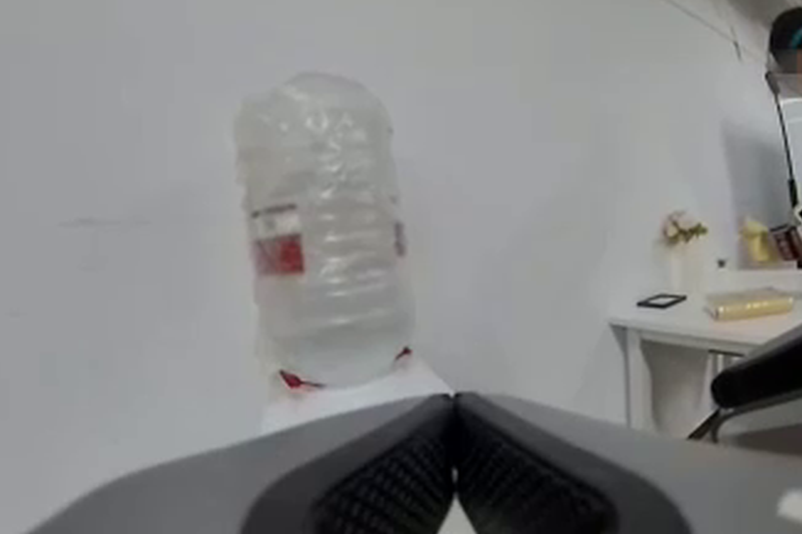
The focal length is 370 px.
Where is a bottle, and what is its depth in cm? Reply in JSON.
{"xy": [318, 227], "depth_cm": 51.4}
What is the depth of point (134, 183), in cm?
60.2
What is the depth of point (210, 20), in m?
0.680
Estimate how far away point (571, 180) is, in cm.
107.2
